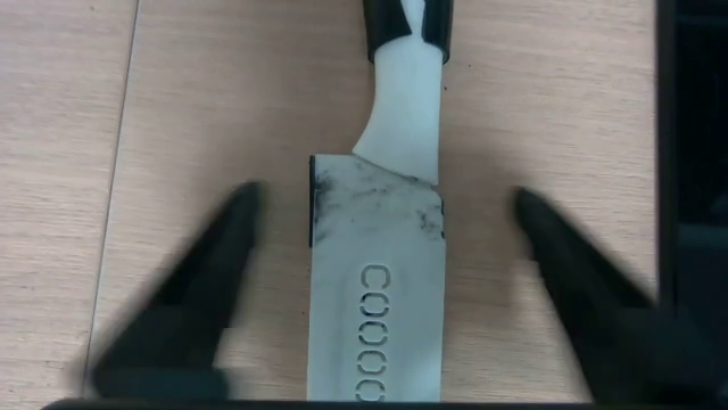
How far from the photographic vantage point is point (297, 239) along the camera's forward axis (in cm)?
14.0

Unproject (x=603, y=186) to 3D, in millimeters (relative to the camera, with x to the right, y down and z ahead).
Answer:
(94, -7, 144)

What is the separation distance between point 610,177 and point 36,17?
231 mm

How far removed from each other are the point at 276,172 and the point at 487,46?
96mm

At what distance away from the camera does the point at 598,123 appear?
0.145 meters

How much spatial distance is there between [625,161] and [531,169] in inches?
1.47

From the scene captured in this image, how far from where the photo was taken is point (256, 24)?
143mm

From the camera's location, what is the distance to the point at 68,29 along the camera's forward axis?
142mm

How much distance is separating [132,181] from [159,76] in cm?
4.2

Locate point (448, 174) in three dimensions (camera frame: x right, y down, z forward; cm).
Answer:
(3.3, -1.1, 14.3)

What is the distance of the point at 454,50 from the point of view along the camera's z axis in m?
0.145

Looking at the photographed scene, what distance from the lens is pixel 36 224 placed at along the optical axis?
0.469 ft

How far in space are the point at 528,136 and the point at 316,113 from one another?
83 mm

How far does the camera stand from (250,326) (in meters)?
0.139

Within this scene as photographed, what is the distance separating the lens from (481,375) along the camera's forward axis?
5.66 inches

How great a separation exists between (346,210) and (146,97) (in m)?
0.092

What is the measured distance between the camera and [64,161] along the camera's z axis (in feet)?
0.468

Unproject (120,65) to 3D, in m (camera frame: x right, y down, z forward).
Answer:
(-0.094, -0.053, 0.142)
